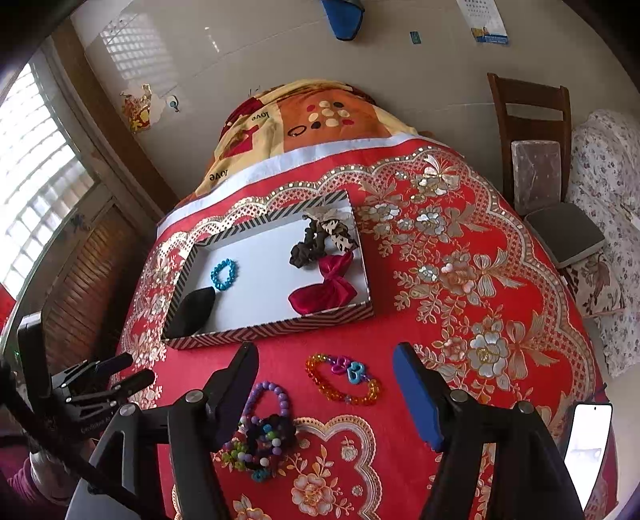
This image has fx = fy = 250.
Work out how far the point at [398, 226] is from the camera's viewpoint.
13.9 inches
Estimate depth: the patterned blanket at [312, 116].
20.6 inches
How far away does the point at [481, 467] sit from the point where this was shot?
5.7 inches
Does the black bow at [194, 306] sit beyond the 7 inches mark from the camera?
yes
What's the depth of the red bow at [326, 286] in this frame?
11.8 inches
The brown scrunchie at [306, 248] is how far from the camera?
13.8 inches
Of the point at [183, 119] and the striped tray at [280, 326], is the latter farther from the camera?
no
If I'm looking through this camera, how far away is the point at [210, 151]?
28.6 inches
